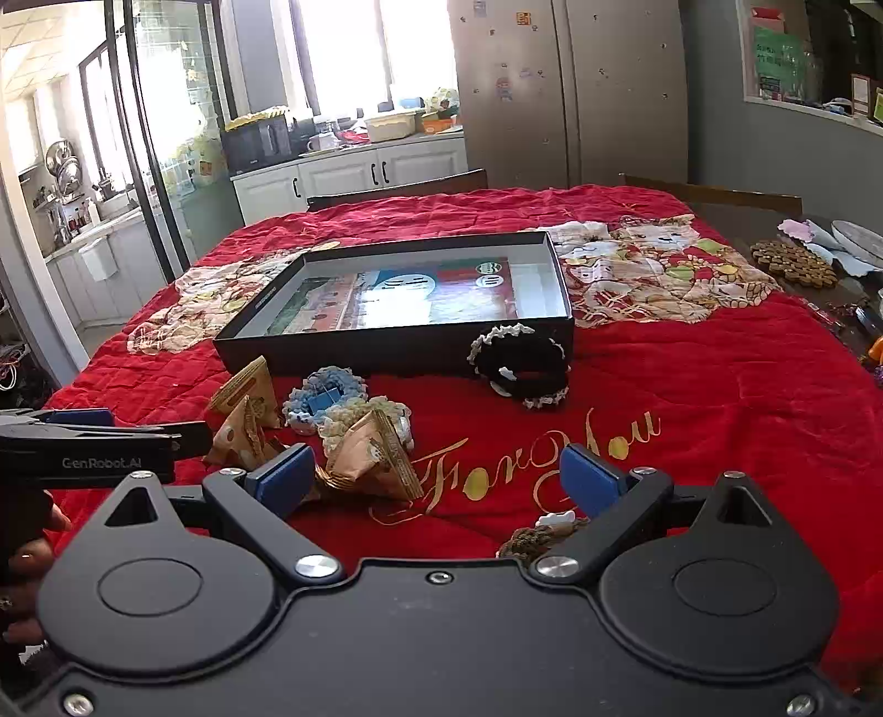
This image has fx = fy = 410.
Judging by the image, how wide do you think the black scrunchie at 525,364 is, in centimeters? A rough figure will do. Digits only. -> 5
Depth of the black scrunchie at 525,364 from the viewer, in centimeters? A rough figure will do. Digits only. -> 30
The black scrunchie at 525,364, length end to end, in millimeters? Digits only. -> 72
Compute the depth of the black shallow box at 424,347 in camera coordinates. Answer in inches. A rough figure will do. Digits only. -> 12
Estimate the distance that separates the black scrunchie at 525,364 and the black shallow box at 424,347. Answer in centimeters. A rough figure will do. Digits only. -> 8
